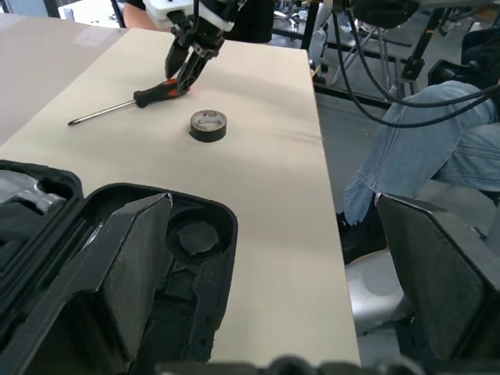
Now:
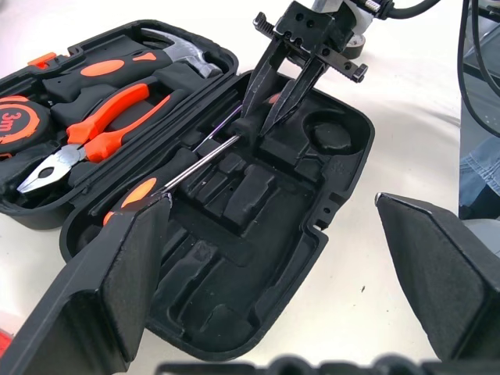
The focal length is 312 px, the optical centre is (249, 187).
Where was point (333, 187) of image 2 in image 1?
[206, 307]
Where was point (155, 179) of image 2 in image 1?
out of view
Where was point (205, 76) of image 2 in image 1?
[45, 210]
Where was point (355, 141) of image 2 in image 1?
[222, 234]
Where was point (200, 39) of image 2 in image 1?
[32, 167]
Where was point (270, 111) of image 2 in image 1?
hidden
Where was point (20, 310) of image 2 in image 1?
out of view
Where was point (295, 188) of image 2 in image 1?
[170, 316]
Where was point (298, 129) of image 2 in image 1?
hidden
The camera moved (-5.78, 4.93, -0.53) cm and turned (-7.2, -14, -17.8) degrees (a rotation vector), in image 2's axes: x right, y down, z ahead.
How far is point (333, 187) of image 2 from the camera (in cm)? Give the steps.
Same point in image 1: (206, 307)
Lens distortion: small
With the camera's turn undone = (206, 307) rotated by (7.2, 14, 17.8) degrees = (255, 257)
Shift in x = 255 - 333 = -78 px
Pixels from centre = 255 - 249 = 6 px
Depth = (focal length · move right - pixels from centre · move ahead) / shift = (312 · (-5.78) - 6 · (-0.53)) / (-78) = (-1803.36 - (-3.18)) / (-78) = -1800.18 / (-78) = 23.1 cm
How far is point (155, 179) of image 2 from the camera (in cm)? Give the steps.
Same point in image 1: out of view, so can't triangulate
Depth ≈ 21.8 cm
